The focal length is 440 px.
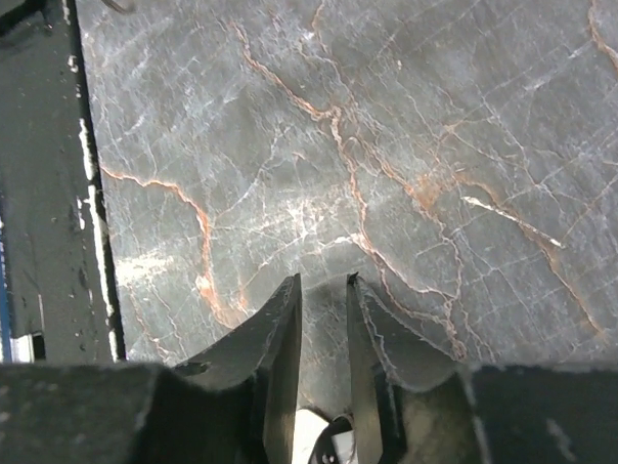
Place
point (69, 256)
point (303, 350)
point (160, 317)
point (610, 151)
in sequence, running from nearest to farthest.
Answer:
point (610, 151), point (303, 350), point (160, 317), point (69, 256)

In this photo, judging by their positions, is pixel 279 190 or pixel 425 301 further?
pixel 279 190

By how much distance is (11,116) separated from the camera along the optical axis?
0.225 meters

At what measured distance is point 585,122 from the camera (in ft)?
0.440

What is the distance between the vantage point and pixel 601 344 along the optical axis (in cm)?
12.7

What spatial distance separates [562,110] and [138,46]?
0.177m

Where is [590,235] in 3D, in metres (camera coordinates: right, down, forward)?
(0.086, 0.001, 0.130)

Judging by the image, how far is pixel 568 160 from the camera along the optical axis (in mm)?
135

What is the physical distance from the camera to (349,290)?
0.133 m

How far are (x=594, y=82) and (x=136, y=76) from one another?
0.596 feet

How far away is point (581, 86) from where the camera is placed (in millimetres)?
135

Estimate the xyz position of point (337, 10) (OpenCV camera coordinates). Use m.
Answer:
(0.011, -0.085, 0.169)

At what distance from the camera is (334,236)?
0.160 metres

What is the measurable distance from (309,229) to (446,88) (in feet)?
0.227

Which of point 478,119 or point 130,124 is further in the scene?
point 130,124

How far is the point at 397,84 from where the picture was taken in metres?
0.157

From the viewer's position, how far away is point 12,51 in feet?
0.755

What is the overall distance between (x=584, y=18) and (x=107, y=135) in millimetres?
193

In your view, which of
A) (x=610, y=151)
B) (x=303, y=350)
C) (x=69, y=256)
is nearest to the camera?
(x=610, y=151)

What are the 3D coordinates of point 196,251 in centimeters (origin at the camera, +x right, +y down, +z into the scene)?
(-4.5, 0.8, 18.0)

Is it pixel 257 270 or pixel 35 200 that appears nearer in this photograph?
pixel 257 270

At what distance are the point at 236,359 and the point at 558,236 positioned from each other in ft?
0.353

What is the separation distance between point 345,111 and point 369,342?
0.101 meters
